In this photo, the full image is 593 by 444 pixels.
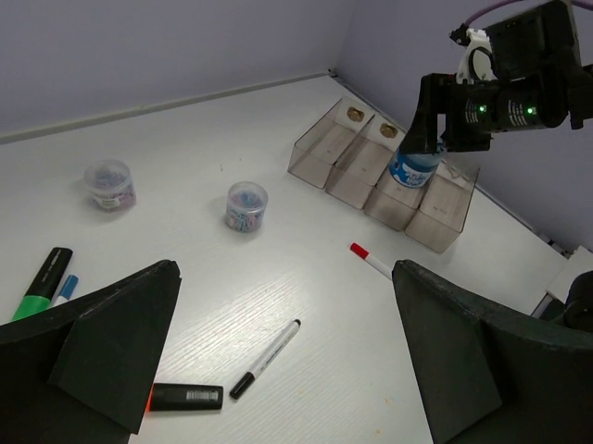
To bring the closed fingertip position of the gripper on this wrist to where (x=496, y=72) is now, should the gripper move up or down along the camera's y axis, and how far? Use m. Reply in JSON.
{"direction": "up", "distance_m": 0.184}

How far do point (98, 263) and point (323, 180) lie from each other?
37.0cm

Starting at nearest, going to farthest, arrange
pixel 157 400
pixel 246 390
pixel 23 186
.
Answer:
pixel 157 400 < pixel 246 390 < pixel 23 186

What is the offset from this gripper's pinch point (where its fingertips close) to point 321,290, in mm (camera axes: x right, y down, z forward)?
(38, 74, 362)

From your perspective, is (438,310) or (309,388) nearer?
(438,310)

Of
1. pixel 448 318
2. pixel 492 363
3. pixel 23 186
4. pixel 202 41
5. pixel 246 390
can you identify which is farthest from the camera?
pixel 202 41

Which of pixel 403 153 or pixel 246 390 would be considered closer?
pixel 246 390

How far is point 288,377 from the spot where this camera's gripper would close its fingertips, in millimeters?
316

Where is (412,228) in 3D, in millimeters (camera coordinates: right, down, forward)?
(190, 3, 606)

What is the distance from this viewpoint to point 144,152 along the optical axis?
60.6cm

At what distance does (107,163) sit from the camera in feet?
1.652

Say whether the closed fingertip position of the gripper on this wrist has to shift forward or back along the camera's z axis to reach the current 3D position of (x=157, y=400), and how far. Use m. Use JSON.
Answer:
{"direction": "forward", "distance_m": 0.214}

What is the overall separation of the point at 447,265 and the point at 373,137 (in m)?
0.332

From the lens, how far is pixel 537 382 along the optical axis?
0.200 ft

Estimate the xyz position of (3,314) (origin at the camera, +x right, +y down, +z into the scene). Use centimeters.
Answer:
(-32.4, 9.5, 39.3)

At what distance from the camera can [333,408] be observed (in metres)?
0.411

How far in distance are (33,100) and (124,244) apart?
307 mm

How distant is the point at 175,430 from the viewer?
36.1cm

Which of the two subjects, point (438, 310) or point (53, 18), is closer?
point (438, 310)

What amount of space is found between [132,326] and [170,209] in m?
0.457

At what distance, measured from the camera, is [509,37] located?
1.174 ft

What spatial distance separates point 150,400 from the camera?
1.186ft

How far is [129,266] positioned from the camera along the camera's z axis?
0.465 meters

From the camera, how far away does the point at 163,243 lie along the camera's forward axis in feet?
1.636

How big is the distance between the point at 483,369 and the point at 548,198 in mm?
797

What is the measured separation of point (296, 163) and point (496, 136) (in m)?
0.439

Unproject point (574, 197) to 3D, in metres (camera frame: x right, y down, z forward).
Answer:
(0.530, -0.057, 0.689)
